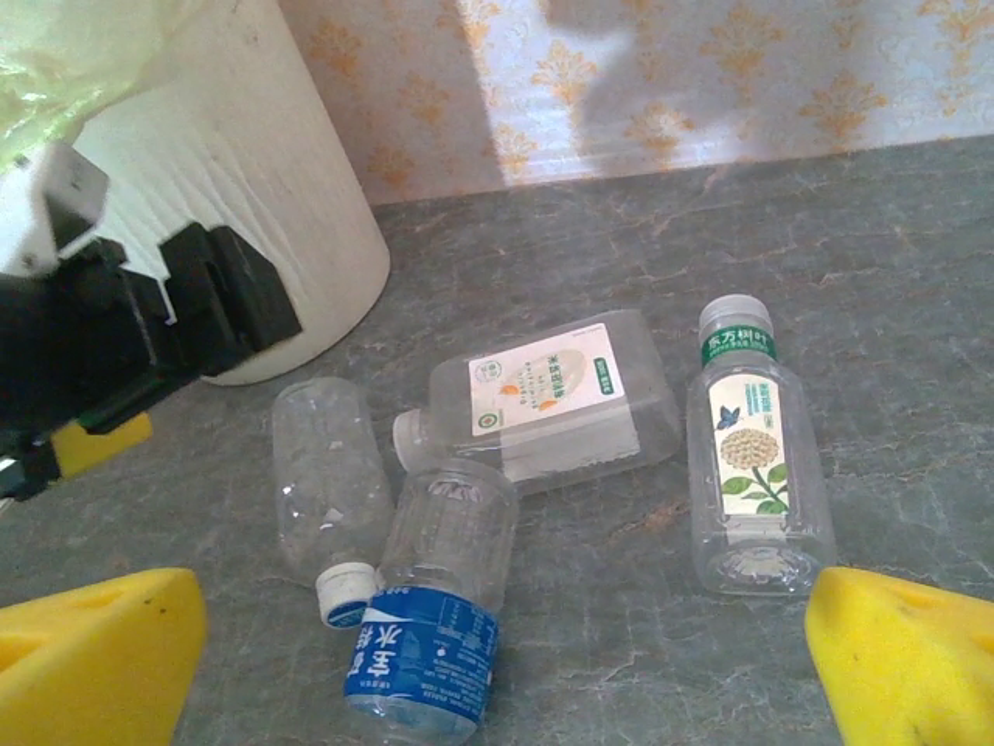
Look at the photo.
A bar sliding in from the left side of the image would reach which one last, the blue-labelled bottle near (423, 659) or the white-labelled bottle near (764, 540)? the white-labelled bottle
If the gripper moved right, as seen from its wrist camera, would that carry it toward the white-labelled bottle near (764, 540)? yes
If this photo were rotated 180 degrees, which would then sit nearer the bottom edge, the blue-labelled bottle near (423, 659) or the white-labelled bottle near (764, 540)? the white-labelled bottle
